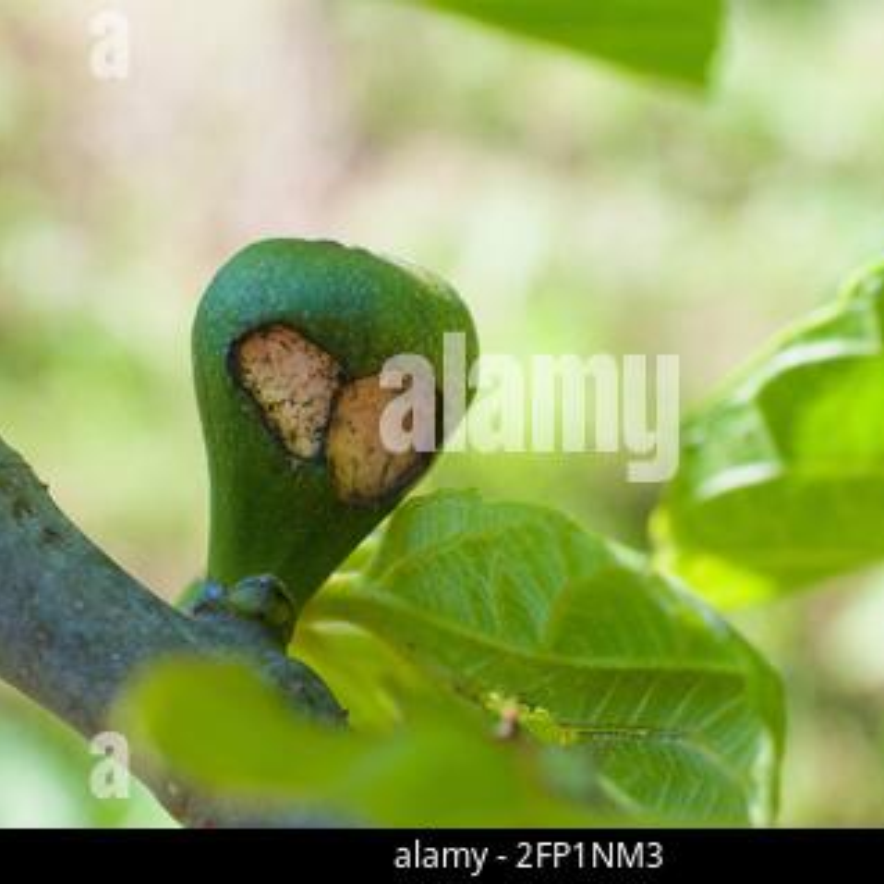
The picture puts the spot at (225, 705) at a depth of 28.1 cm.
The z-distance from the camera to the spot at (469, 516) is 49.3 cm.
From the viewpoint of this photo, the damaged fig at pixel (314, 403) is 46.7 cm away.
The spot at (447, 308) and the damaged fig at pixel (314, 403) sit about 2.9 cm from each other.
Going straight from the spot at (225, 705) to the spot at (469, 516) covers 21.3 cm.
